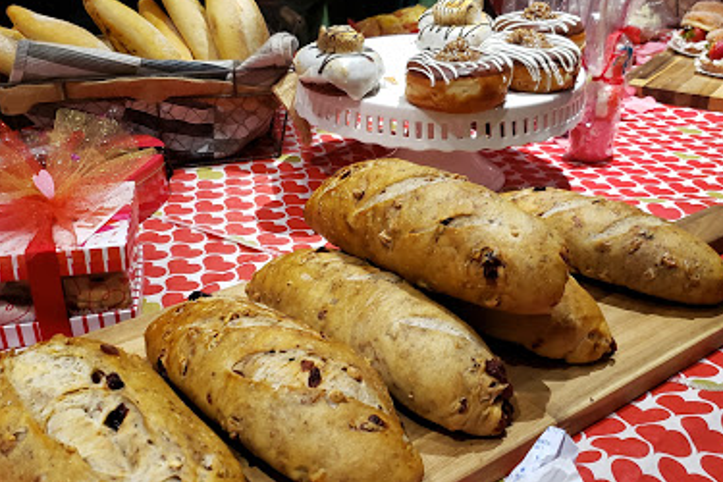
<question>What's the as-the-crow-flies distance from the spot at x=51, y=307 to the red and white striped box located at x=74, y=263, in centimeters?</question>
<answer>4.6 cm.</answer>
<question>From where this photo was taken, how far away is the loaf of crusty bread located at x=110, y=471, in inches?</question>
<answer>27.0 in.</answer>
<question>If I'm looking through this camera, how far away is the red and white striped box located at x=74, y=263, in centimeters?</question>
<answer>90.4 cm.</answer>
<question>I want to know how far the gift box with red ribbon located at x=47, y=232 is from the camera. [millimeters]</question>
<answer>909 mm.</answer>
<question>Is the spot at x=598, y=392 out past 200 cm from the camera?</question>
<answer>No.</answer>
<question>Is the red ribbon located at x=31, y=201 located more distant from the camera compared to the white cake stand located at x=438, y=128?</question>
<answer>No.</answer>
